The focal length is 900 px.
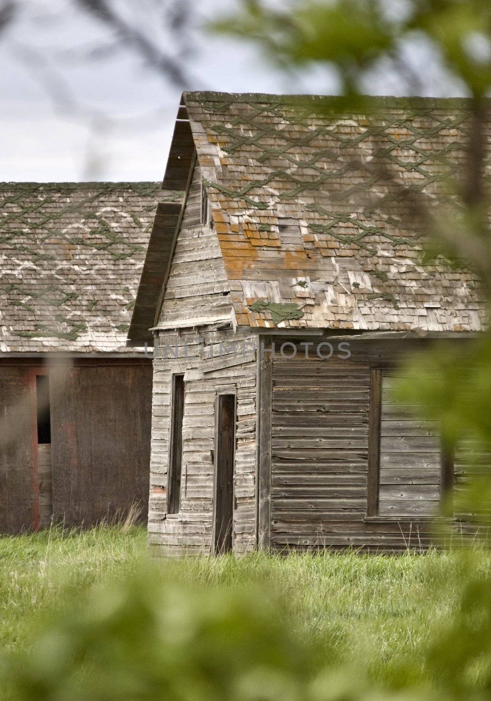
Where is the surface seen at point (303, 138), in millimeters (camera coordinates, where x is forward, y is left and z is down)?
(11617, -743, -2736)

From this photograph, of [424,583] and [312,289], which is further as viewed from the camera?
[312,289]

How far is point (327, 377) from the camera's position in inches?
430

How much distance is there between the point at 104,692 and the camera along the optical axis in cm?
115

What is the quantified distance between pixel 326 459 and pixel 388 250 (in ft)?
8.97

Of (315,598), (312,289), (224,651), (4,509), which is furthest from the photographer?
(4,509)

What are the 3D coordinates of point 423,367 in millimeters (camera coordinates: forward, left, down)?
(1459, -288, 28)

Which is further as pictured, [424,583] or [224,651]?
[424,583]

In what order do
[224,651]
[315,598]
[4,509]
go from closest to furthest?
[224,651], [315,598], [4,509]

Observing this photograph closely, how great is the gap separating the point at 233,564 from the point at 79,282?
848 cm

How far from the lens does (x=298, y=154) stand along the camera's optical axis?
468 inches

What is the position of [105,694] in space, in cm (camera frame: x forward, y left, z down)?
(115, 18, 44)

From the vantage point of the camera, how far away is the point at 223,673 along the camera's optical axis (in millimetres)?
1145

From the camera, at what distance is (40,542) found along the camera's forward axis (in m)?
13.7

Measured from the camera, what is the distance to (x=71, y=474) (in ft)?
49.2

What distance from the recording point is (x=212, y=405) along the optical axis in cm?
1194

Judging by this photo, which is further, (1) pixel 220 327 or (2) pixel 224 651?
(1) pixel 220 327

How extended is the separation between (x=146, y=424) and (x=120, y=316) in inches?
76.1

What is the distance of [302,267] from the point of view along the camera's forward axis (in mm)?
10934

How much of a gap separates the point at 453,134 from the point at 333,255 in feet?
9.27

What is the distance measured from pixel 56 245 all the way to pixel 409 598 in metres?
7.91

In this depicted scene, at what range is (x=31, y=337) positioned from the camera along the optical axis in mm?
14939

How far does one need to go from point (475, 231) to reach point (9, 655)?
3.06 ft
